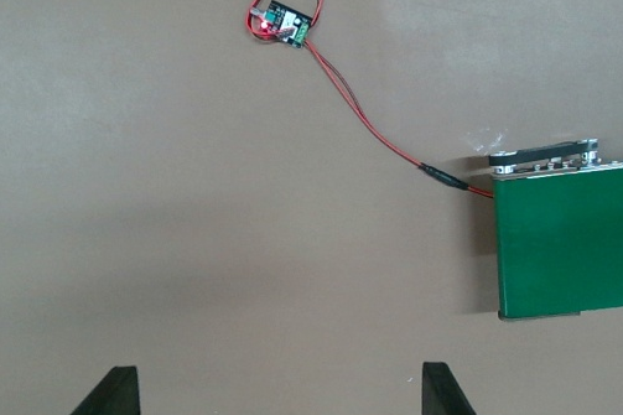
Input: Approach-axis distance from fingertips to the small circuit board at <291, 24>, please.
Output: 37.1 centimetres in the pointing direction.
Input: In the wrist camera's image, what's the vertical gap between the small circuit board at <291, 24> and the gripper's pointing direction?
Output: Looks like 21.3 centimetres up.
